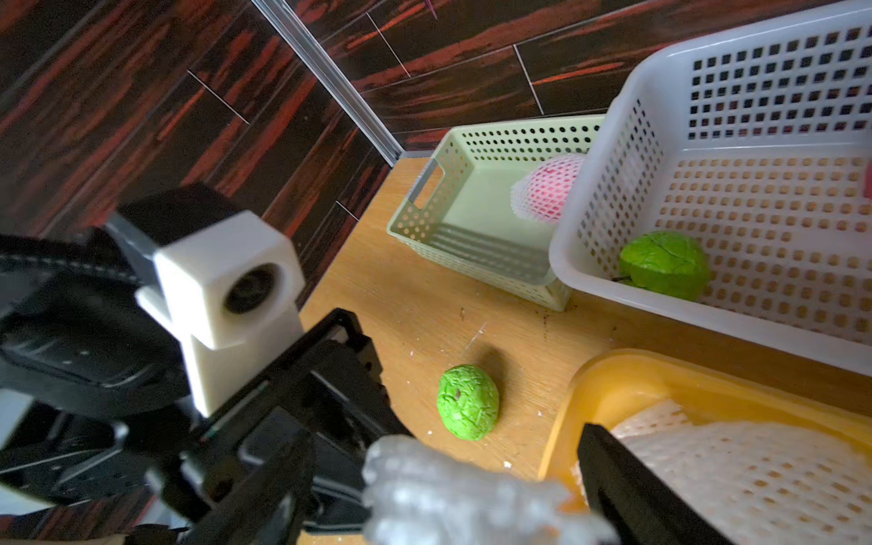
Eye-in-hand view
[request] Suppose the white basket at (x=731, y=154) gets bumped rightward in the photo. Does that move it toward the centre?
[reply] no
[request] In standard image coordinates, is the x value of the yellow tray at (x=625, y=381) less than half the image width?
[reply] no
